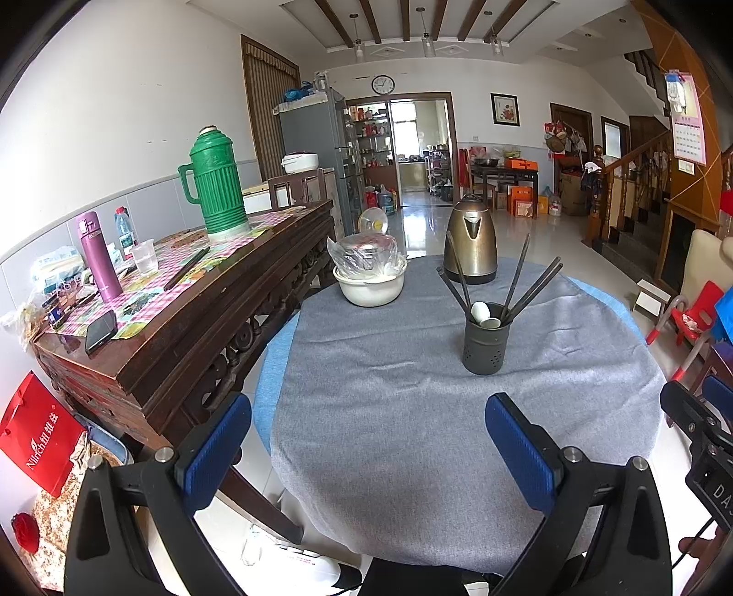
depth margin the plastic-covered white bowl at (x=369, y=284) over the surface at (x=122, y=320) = 284 mm.
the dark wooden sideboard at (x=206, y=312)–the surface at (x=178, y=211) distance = 1443 mm.
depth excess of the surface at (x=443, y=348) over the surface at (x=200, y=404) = 128 mm.
